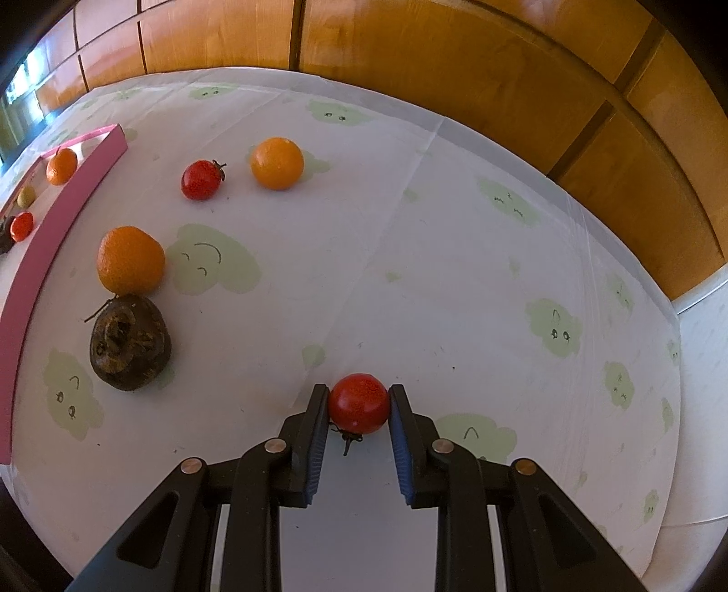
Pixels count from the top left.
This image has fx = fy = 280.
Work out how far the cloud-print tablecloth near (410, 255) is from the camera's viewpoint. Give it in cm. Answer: 16.4 centimetres.
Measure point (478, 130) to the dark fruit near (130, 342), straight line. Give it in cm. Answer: 39.2 centimetres.
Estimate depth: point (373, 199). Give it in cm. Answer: 17.7 centimetres.
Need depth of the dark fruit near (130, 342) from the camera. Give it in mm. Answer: 93 millimetres.
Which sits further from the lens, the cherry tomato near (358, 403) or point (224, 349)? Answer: Point (224, 349).
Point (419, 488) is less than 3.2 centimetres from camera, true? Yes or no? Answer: No.
